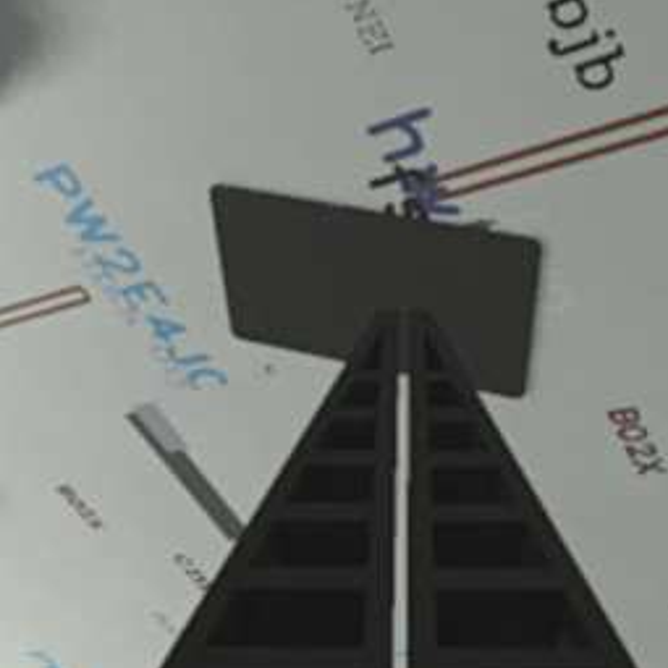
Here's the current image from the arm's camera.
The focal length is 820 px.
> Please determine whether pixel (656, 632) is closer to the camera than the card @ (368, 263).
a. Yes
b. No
b. No
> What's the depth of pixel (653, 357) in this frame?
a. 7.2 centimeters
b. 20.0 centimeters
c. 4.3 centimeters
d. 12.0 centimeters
b. 20.0 centimeters
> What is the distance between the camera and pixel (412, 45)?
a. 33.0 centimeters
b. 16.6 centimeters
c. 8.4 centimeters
b. 16.6 centimeters
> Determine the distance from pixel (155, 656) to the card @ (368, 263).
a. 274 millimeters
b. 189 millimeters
a. 274 millimeters
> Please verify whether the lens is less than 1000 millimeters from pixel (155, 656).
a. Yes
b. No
a. Yes
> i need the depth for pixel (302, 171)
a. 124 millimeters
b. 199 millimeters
b. 199 millimeters
